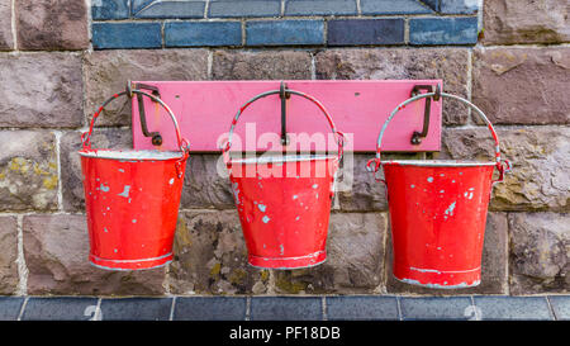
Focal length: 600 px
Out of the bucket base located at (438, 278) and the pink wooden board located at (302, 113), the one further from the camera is the pink wooden board.
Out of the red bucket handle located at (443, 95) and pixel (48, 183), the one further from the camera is pixel (48, 183).
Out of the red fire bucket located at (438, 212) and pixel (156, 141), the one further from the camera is pixel (156, 141).
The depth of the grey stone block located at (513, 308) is 1.72 m.
